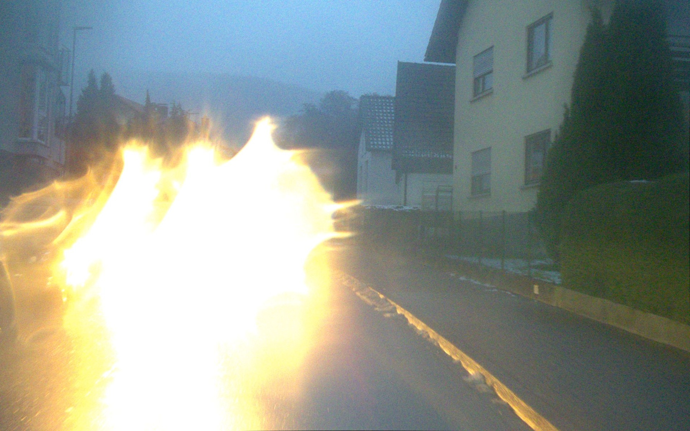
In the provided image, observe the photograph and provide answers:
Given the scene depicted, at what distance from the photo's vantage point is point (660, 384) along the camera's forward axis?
1021cm

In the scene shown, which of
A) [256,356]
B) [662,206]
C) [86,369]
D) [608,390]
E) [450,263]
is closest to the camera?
[608,390]

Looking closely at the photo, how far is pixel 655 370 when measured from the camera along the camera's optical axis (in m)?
10.9

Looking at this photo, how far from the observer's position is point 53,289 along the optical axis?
1650 cm

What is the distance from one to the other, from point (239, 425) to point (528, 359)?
4.10m

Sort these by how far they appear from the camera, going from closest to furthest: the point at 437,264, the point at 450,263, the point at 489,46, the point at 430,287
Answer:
1. the point at 430,287
2. the point at 450,263
3. the point at 437,264
4. the point at 489,46

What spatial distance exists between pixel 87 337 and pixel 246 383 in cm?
347

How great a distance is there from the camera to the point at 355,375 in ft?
36.6

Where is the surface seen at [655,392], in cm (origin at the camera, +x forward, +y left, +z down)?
(964, -245, 141)

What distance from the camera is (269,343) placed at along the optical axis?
12.9 metres

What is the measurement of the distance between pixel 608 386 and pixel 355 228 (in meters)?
39.1

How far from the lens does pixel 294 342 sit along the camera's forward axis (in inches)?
527

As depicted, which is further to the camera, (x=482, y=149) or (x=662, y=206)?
(x=482, y=149)

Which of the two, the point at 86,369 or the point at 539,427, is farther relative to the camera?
the point at 86,369

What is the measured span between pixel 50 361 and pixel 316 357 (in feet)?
8.38

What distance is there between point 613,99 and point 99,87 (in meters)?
57.2

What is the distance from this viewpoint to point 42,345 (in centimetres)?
1249

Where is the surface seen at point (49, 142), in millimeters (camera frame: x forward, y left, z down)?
(38720, 9236, -2133)

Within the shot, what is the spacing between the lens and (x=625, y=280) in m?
14.6

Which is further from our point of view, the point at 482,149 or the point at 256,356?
the point at 482,149

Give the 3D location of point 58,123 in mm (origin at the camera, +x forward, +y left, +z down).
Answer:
(39902, 9218, -2840)

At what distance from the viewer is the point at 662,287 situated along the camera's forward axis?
43.3ft

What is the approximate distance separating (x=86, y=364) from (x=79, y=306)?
5.50m
